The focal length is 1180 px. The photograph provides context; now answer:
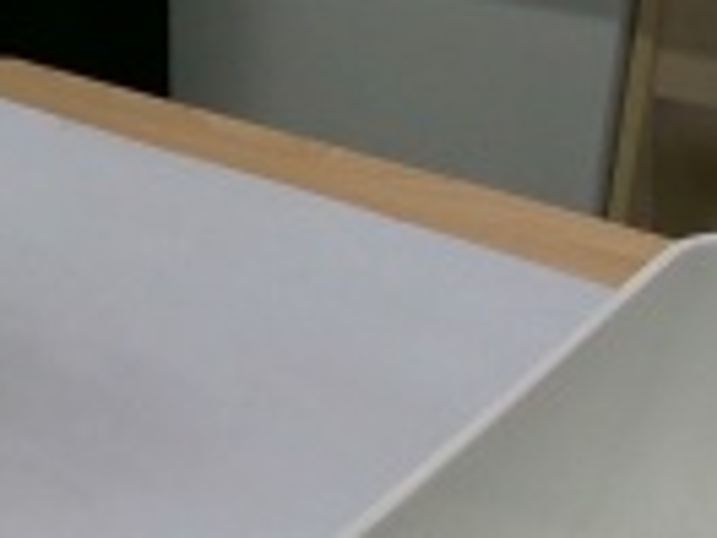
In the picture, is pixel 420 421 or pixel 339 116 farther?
pixel 339 116

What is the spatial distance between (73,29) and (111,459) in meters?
1.422

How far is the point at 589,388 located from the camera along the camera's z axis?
0.827 ft

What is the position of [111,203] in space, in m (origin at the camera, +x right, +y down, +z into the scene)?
(-0.112, -0.030, 0.529)

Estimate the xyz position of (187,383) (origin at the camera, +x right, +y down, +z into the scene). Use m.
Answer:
(-0.058, 0.039, 0.396)

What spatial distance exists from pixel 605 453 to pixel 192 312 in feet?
0.672

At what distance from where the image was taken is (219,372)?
40.4 centimetres

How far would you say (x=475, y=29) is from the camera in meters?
1.635

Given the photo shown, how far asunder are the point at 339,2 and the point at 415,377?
138.9 cm

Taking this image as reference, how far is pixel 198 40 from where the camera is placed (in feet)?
6.216

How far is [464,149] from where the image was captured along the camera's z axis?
5.615 ft

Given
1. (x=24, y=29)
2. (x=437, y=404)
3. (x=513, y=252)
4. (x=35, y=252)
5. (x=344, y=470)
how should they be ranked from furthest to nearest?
(x=24, y=29) > (x=513, y=252) > (x=35, y=252) > (x=437, y=404) > (x=344, y=470)

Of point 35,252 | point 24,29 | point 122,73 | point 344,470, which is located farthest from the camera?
point 122,73

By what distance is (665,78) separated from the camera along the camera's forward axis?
5.061 ft

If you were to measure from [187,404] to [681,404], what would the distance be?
160 mm

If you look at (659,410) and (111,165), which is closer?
(659,410)

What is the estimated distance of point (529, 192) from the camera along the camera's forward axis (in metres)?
1.680

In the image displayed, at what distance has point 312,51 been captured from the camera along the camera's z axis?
1.783m

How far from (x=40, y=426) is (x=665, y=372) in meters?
0.194

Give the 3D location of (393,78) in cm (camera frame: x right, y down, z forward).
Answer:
(4.2, -26.2, 172.7)

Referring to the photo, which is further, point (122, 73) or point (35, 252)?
point (122, 73)

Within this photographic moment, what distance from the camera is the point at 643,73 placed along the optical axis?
5.085 ft

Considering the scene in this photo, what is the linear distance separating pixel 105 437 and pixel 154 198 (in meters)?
0.189
